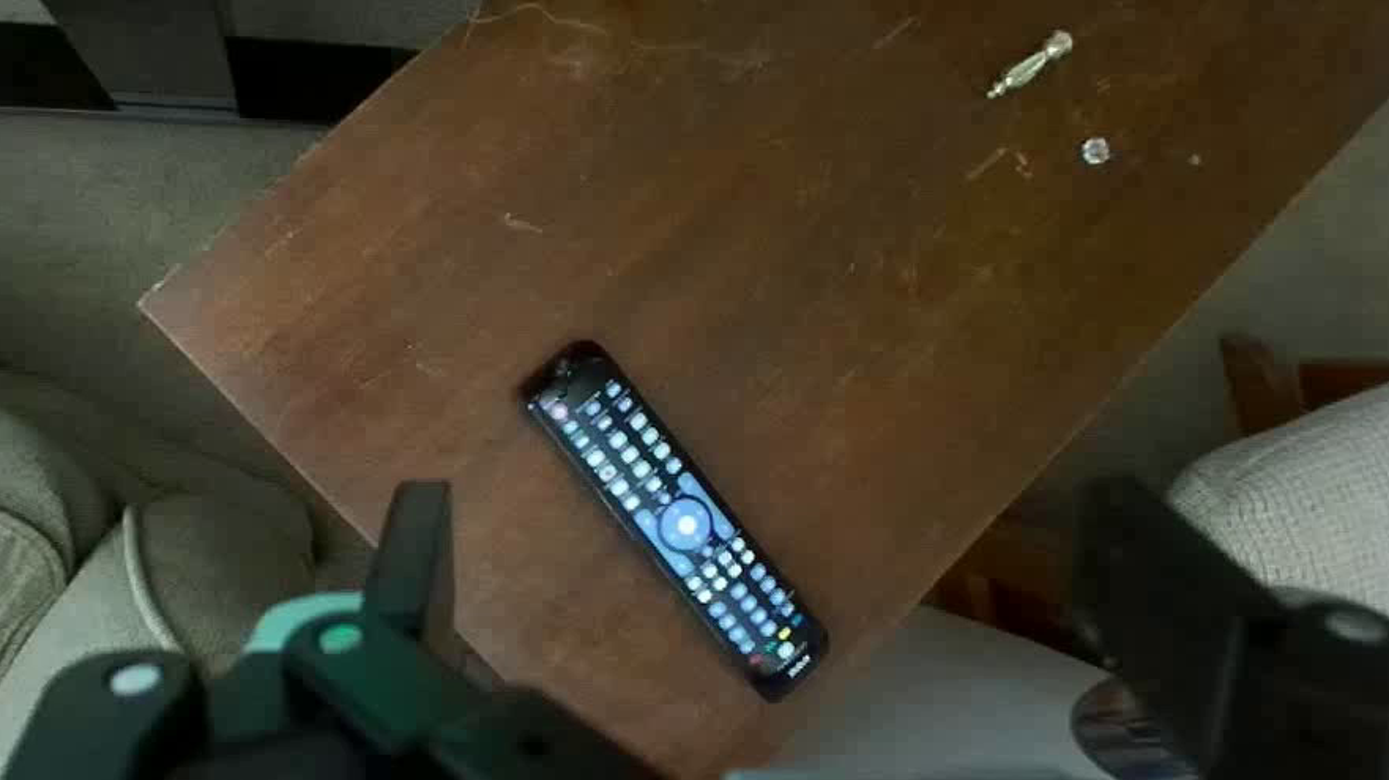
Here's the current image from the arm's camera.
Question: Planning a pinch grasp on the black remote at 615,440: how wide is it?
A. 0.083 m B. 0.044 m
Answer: B.

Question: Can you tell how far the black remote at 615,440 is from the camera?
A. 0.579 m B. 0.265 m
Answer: A.

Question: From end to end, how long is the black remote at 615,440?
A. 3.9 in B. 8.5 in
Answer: B.

